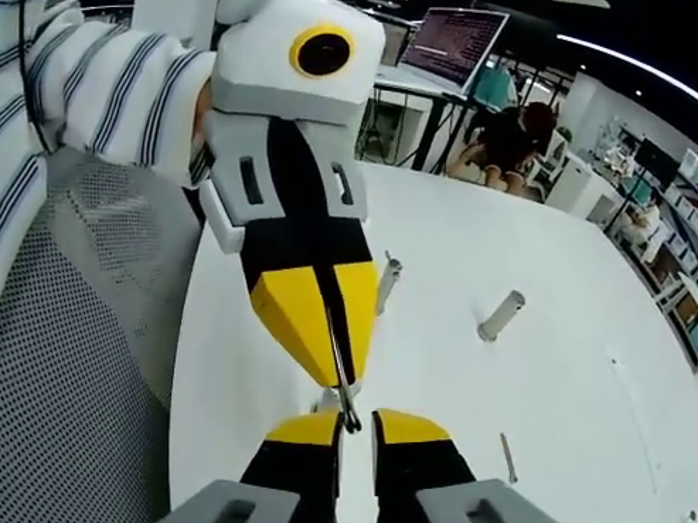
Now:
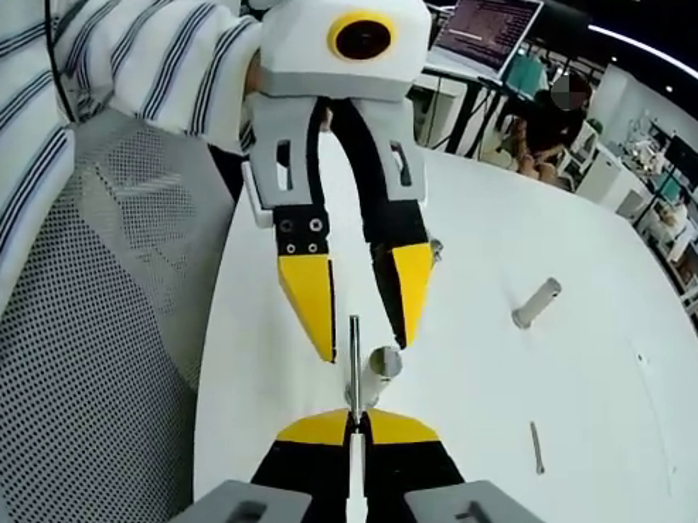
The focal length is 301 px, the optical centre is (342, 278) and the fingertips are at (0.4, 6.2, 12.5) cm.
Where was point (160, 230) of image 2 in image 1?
[131, 251]
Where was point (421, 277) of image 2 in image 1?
[368, 296]
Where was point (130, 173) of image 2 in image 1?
[102, 195]
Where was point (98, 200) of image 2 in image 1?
[70, 225]
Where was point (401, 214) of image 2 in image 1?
[344, 232]
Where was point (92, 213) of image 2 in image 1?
[65, 238]
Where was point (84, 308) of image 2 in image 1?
[59, 329]
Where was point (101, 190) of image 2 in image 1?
[72, 215]
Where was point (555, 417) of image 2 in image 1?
[526, 426]
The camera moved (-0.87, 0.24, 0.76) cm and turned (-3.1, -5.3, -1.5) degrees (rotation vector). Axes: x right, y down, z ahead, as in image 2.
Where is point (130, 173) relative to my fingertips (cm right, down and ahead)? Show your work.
Match in image 1: (102, 195)
Lens distortion: too large to triangulate
Depth ≈ 18.1 cm
Right of the camera ≈ -16.4 cm
Down from the camera ≈ -8.2 cm
From the fingertips = (right, down, depth) − fingertips = (-16.4, -8.2, 18.1) − (0.4, 6.2, 12.5) = (-16.8, -14.4, 5.6) cm
Between the fingers? no
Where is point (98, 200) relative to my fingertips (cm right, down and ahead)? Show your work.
Match in image 1: (70, 225)
Lens distortion: too large to triangulate
Depth ≈ 15.1 cm
Right of the camera ≈ -16.8 cm
Down from the camera ≈ -5.4 cm
From the fingertips = (right, down, depth) − fingertips = (-16.8, -5.4, 15.1) − (0.4, 6.2, 12.5) = (-17.2, -11.6, 2.6) cm
Between the fingers? no
